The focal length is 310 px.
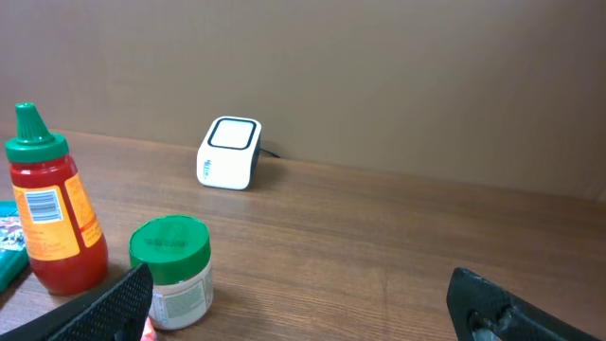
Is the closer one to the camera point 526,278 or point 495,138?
point 526,278

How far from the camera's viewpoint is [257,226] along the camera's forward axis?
1.390 ft

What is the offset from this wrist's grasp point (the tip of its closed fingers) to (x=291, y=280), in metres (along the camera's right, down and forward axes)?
(-0.010, 0.089, 0.245)

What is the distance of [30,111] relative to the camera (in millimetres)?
244

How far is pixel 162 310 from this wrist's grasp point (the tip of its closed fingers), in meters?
0.216

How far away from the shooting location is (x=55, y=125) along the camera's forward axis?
67.9cm

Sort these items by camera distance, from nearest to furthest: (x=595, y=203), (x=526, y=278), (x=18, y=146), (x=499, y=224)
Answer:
(x=18, y=146)
(x=526, y=278)
(x=499, y=224)
(x=595, y=203)

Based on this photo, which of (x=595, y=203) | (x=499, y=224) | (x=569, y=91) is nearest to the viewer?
(x=499, y=224)

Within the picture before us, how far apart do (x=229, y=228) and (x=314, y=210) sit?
5.26 inches

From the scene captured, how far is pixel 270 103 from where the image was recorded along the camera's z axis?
0.600m

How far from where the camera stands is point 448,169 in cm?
61.1

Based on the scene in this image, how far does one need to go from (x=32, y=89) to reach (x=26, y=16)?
5.71 inches

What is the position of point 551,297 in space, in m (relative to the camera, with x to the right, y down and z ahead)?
(0.290, 0.149, 0.352)

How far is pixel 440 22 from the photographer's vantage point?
507mm

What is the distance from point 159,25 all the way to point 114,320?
2.005 ft

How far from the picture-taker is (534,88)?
20.88 inches

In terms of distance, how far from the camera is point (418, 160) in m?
0.611

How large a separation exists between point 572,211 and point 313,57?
0.545 metres

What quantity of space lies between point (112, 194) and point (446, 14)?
60.3 centimetres

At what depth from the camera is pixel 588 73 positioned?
0.512m

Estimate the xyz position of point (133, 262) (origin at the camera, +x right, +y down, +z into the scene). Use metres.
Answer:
(-0.132, 0.074, 0.242)

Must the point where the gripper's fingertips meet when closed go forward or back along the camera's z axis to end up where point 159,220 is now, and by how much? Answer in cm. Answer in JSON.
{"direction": "forward", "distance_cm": 18.6}

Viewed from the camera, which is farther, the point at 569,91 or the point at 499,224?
the point at 569,91

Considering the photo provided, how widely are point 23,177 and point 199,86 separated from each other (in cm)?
39.5

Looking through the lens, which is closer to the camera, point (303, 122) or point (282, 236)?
point (282, 236)

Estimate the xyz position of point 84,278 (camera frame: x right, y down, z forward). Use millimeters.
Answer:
(-207, 105, 292)

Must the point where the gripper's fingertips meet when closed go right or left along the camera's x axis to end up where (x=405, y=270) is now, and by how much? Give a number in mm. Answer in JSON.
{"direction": "right", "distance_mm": 128}
